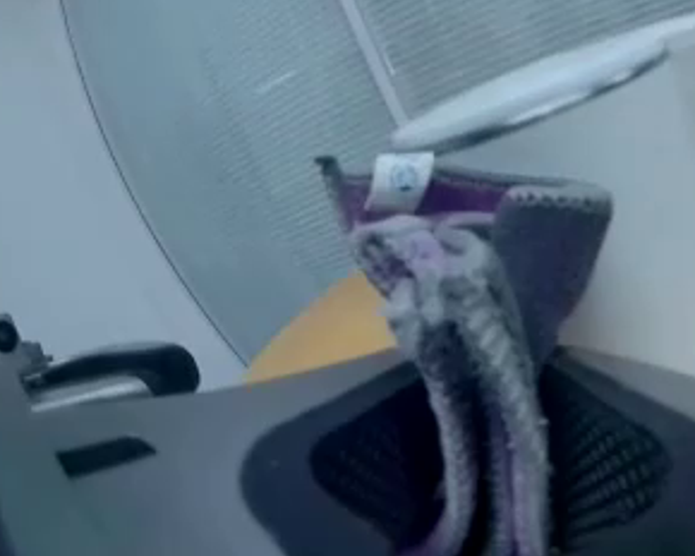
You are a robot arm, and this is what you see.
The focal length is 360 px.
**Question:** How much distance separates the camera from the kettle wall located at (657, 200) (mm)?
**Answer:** approximately 84 millimeters

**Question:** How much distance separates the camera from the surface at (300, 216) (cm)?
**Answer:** approximately 108.3 centimeters

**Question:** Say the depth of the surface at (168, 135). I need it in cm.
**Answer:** approximately 114.4 centimeters

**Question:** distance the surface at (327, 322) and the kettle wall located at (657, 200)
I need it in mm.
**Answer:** approximately 635 millimeters

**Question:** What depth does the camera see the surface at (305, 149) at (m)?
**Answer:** approximately 0.960 meters

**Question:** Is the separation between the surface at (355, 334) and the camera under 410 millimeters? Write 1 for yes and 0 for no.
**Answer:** 0

